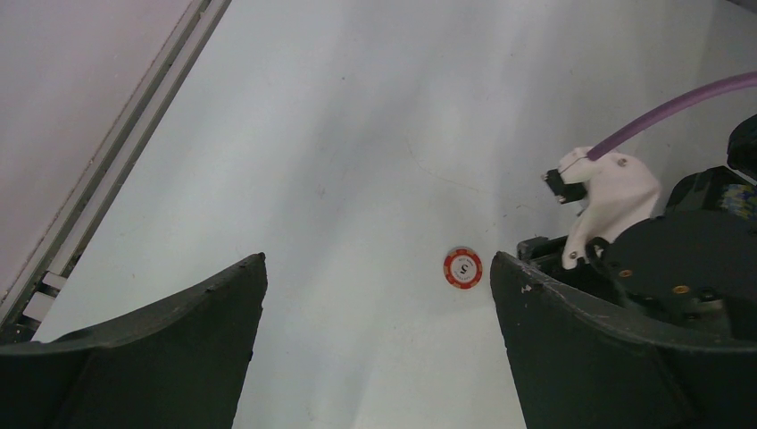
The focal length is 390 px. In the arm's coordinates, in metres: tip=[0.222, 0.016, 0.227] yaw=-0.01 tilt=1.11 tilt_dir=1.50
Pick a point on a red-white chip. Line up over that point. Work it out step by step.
Red-white chip: at (463, 268)
Going straight down, the gripper lands at: (348, 288)
Error right in the image: about 0.115 m
Error up in the image: about 0.020 m
Image right, in the arm's axes = (cos(yaw), sin(yaw)) = (cos(-0.01), sin(-0.01)) = (1.000, -0.010)
Image up, in the arm's axes = (-sin(yaw), cos(yaw)) = (0.010, 1.000)
Move = error right * image right + error up * image up = 0.115 * (1.000, -0.010) + 0.020 * (0.010, 1.000) = (0.115, 0.019) m
Target = tip + move = (0.222, 0.016) + (0.115, 0.019) = (0.337, 0.035) m
Length of the move = sqrt(0.115^2 + 0.019^2) = 0.117 m
Lined up before moving (within 0.02 m)? 0.117 >= 0.02, so no
